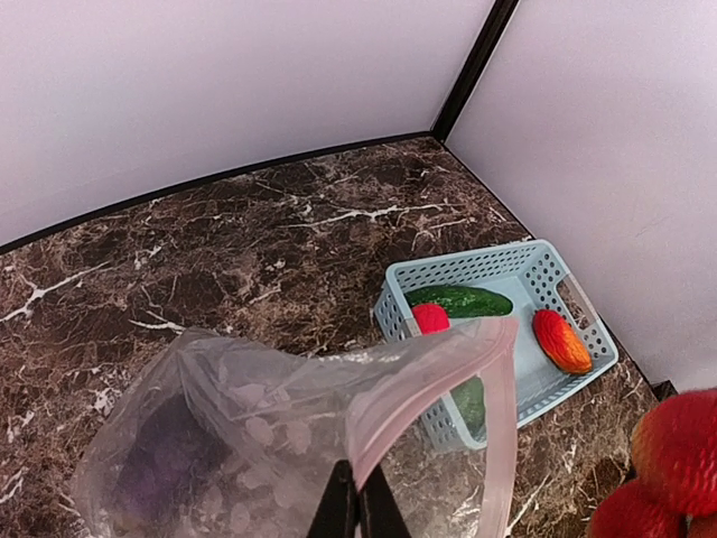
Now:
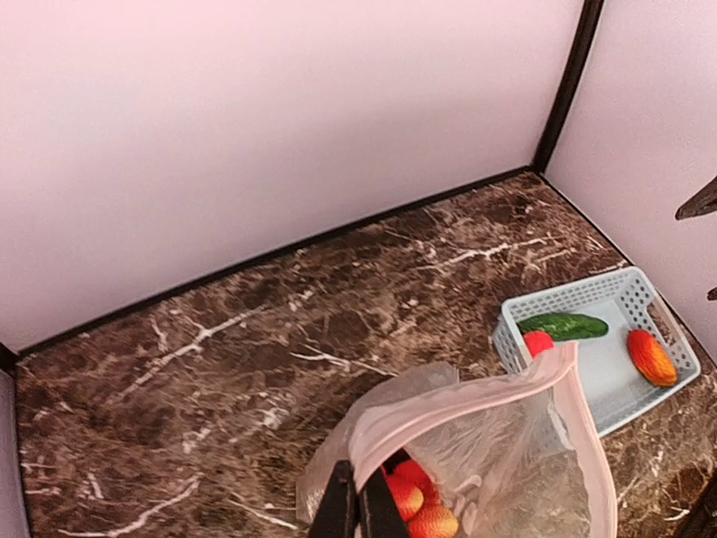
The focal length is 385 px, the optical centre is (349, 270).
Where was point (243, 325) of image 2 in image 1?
[80, 285]
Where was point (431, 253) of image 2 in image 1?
[307, 210]
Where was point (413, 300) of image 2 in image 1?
[280, 262]
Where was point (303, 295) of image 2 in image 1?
[150, 251]
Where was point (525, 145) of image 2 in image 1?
[426, 110]
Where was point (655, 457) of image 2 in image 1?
[569, 452]
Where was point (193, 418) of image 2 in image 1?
[17, 399]
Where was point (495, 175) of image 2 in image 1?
[390, 136]
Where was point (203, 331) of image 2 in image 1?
[35, 291]
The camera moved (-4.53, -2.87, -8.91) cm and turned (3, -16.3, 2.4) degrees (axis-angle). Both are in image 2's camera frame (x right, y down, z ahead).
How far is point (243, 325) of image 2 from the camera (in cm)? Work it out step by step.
In image 1: (80, 285)
Lens distortion: too large to triangulate
Estimated depth: about 53.6 cm
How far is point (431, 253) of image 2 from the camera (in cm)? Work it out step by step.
In image 1: (307, 210)
Lens distortion: small
Corrected for the turn = (307, 210) rotated by (-3, 16.3, -2.4) degrees = (415, 230)
Parallax in y = 230 - 253 = -23 px
Pixels from centre = 230 - 270 = -40 px
Depth = (focal length * move down - pixels from centre * move ahead) / parallax = (385 * (-2.87) - (-40) * (-8.91)) / (-23) = (-1104.95 - 356.4) / (-23) = -1461.35 / (-23) = 63.5 cm
